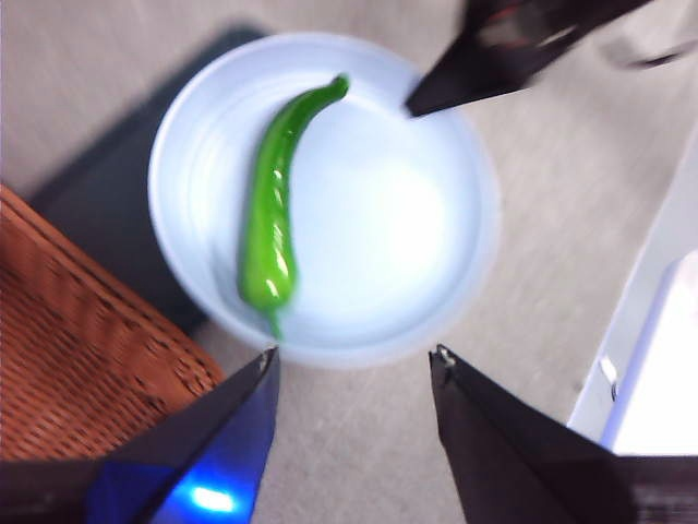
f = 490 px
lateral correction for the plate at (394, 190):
right
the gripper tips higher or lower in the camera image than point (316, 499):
higher
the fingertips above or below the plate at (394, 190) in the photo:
below
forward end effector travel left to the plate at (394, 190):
24 centimetres
